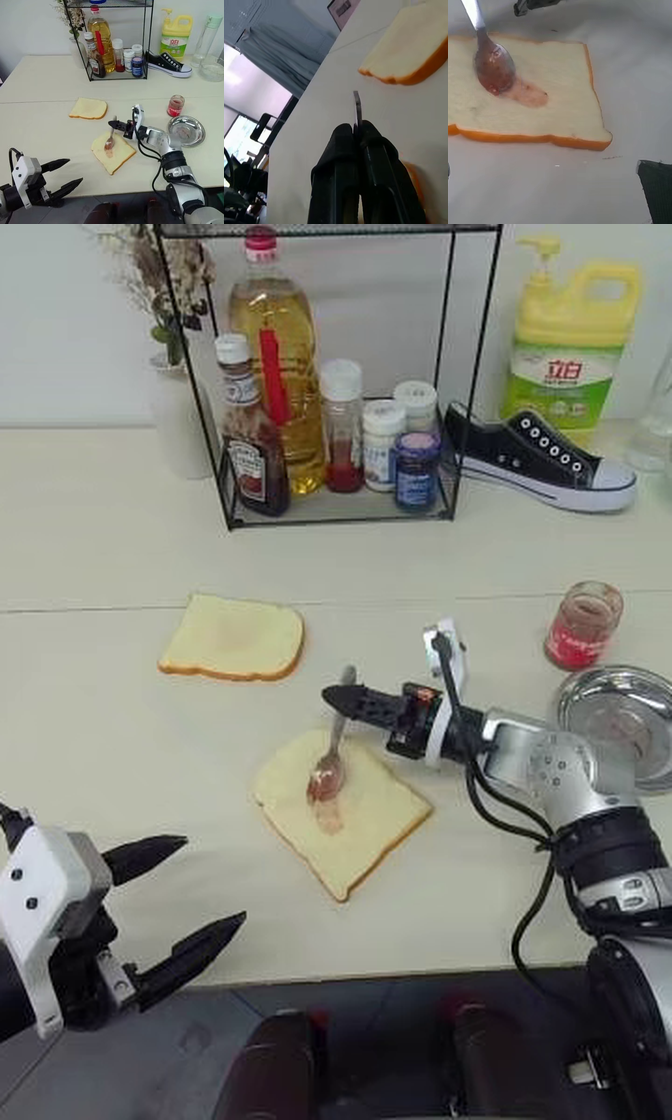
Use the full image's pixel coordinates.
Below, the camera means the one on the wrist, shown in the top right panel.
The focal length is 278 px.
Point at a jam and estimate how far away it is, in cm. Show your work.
Pixel: (525, 93)
Endpoints: (512, 86), (544, 105)
Size in pixels = sqrt((544 - 512)^2 + (105 - 86)^2) = 37 px
Actual size ≈ 2.8 cm
Distance from the camera = focal length * actual size / size in pixels = 278 * 2.8 / 37 = 21.0 cm
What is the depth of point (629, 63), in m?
0.258
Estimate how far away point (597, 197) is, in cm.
17.3
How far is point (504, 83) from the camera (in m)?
0.204
